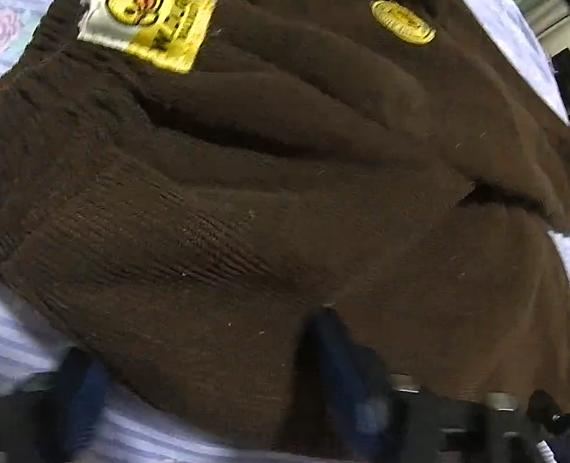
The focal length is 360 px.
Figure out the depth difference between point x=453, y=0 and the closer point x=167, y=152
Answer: 0.125 m.
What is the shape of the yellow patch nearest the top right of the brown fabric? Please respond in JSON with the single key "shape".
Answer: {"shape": "oval"}
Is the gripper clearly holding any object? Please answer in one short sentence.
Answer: No, the gripper is not clearly holding any object.
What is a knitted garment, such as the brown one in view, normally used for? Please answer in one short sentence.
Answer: It is normally worn on the body for warmth.
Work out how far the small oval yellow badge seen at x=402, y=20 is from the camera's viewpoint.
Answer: 0.190 m.
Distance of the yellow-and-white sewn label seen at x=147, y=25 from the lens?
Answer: 0.097 m.
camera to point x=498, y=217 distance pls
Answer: 0.190 m.
